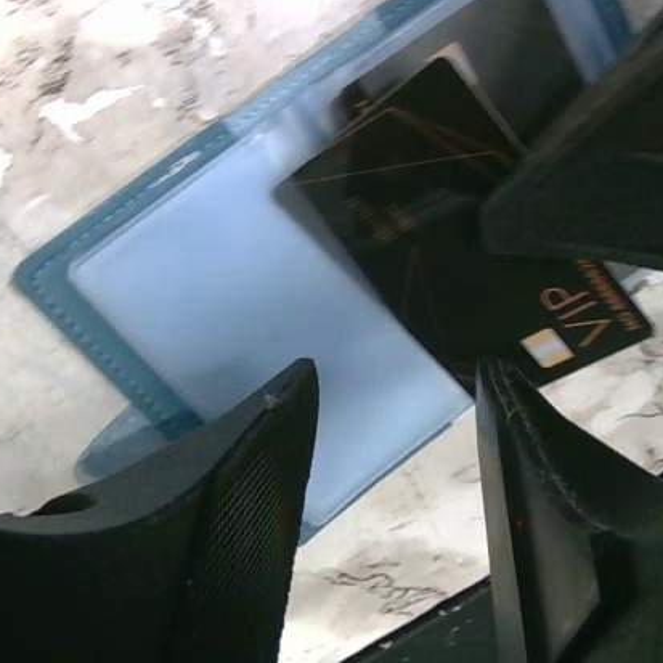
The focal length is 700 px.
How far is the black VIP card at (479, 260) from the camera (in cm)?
17.4
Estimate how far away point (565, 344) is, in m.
0.175
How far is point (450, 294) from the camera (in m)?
0.174
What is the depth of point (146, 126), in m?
0.155
